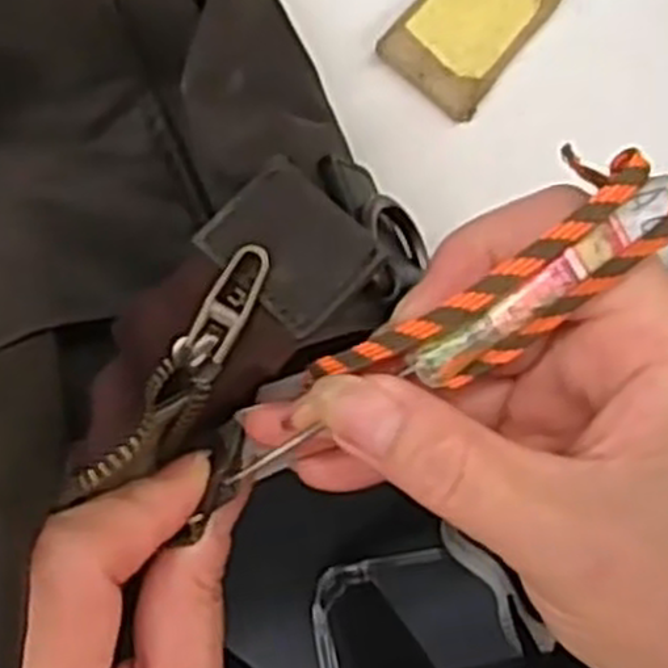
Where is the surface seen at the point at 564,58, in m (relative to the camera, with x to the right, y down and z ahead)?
(0.063, -0.075, 0.282)

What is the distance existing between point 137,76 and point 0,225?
0.157ft

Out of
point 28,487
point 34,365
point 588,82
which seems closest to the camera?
point 28,487

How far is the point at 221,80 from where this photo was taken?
0.802 feet

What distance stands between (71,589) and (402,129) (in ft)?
0.509

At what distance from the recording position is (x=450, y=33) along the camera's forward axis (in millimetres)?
276

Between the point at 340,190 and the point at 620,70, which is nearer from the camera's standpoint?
the point at 340,190

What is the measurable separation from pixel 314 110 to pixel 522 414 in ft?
0.289

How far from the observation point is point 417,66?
27.6cm

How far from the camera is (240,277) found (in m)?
0.215

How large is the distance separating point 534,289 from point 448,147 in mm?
92

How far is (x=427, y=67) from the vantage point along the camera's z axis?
0.276 meters

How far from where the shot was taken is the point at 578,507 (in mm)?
195

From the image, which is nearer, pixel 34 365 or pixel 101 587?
pixel 101 587

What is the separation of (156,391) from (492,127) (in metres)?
0.125

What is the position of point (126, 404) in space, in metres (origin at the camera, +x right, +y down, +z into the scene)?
(-0.040, 0.014, 0.198)

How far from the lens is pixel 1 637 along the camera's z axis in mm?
169

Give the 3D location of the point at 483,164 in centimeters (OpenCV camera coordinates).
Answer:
(4.1, -4.6, 27.9)

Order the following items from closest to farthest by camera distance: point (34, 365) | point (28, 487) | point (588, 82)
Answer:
1. point (28, 487)
2. point (34, 365)
3. point (588, 82)

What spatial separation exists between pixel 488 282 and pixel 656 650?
0.084 metres

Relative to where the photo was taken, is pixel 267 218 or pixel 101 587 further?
pixel 267 218

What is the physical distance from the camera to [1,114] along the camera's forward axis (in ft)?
0.781

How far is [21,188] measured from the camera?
25.2cm
